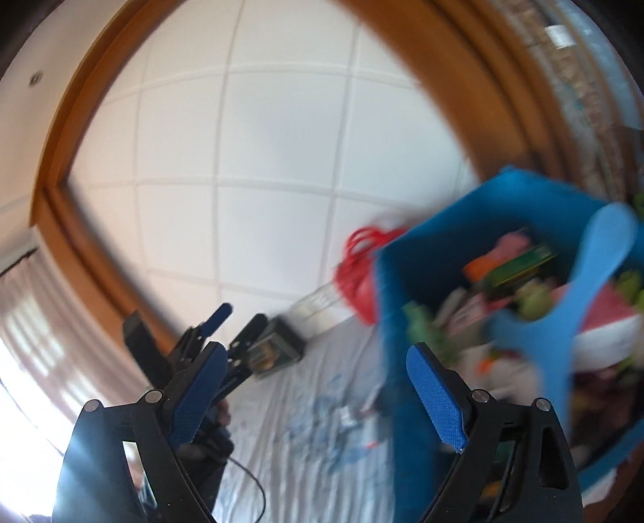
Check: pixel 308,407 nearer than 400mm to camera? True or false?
false

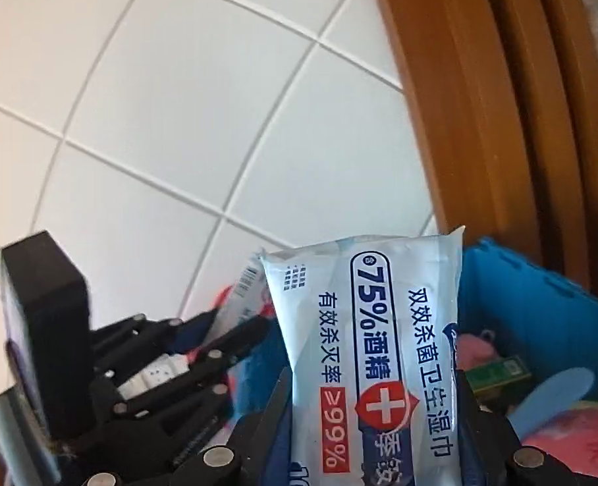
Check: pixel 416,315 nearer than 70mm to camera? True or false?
false

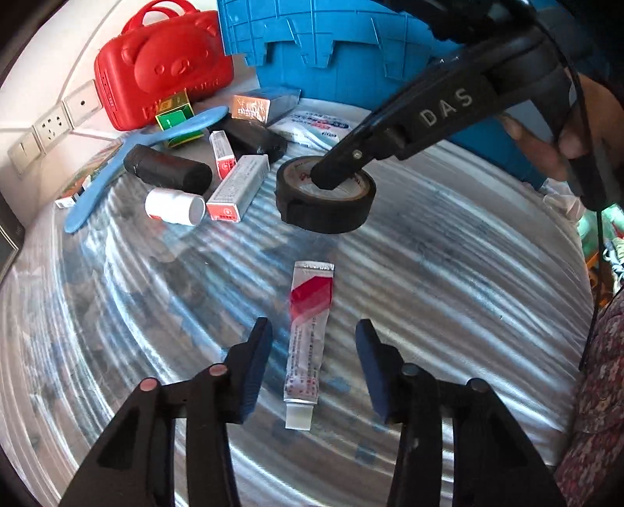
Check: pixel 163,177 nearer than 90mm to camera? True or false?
false

